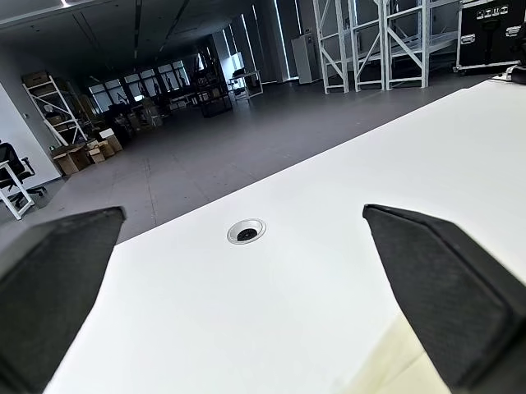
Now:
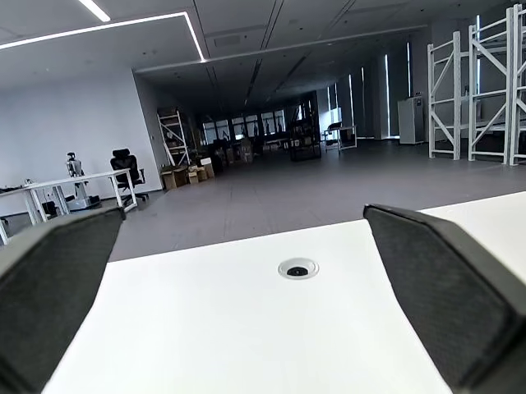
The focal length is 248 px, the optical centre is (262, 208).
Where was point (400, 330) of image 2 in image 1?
[350, 260]
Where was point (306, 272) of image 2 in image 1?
[255, 233]
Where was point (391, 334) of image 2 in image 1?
[343, 266]
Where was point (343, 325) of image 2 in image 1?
[303, 271]
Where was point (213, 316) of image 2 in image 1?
[174, 305]
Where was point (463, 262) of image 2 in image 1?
on the gripper
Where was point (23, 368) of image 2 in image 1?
on the gripper
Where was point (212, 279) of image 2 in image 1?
[160, 267]
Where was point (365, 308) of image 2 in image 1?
[317, 250]
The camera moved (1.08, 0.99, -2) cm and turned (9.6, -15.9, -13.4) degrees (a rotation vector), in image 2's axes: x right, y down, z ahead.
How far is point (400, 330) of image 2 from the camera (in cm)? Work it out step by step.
Same point in image 1: (350, 260)
Lens distortion: small
Corrected for the turn = (350, 260) rotated by (-9.6, 15.9, 13.4) degrees = (423, 350)
Disparity in x = 423 - 400 = 23 px
Pixels from centre = 423 - 262 = 161 px
Depth = (focal length * move right - pixels from centre * move ahead) / disparity = (248 * 1.08 - 161 * (-2)) / 23 = (267.84 - (-322)) / 23 = 589.84 / 23 = 25.6 cm
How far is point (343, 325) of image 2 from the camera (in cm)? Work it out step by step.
Same point in image 1: (303, 271)
Lens distortion: small
Corrected for the turn = (303, 271) rotated by (-9.6, 15.9, 13.4) degrees = (360, 343)
Disparity in y = 343 - 325 = 18 px
Pixels from centre = 343 - 208 = 135 px
Depth = (focal length * move down - pixels from centre * move ahead) / disparity = (248 * 0.99 - 135 * (-2)) / 18 = (245.52 - (-270)) / 18 = 515.52 / 18 = 28.6 cm
